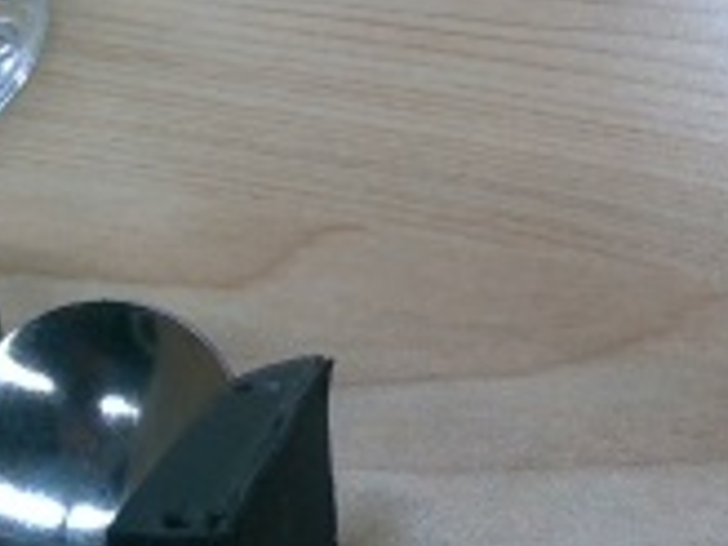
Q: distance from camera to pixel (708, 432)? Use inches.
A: It's about 4.3 in away.
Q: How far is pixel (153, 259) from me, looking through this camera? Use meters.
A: The camera is 0.138 m from pixel (153, 259).
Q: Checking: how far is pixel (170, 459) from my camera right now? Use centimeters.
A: Its depth is about 7.6 cm.
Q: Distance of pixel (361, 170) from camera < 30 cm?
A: Yes
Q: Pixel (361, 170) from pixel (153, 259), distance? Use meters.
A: Roughly 0.031 m.
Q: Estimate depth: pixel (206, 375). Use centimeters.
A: Approximately 10.0 cm.
